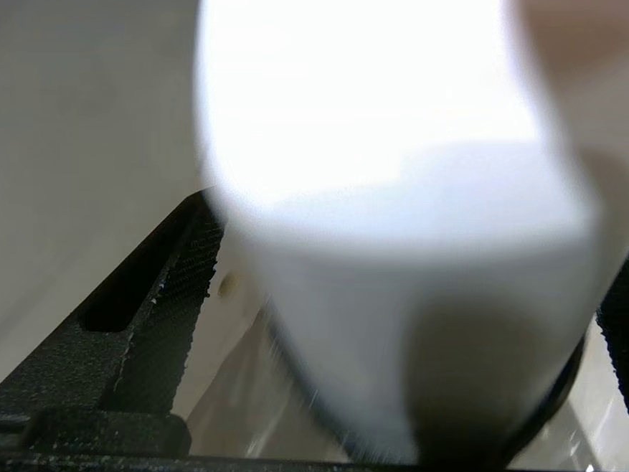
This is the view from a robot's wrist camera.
The spot at 145,257 has a depth from the camera of 9.4 cm.
Of the spot at 597,357 and the spot at 256,308, the one in front from the camera's view is the spot at 597,357.
The spot at 237,294 appears at a camera distance of 28.9 cm.
From the viewpoint of this photo, the spot at 232,268 is 28.1 cm away.
For the spot at 280,417 versus the spot at 34,377, the deeper object is the spot at 280,417.
The distance of the spot at 237,294 from the spot at 232,268 is about 1.8 cm.
The vector from the spot at 256,308 to the spot at 597,357 has a length of 20.6 cm.
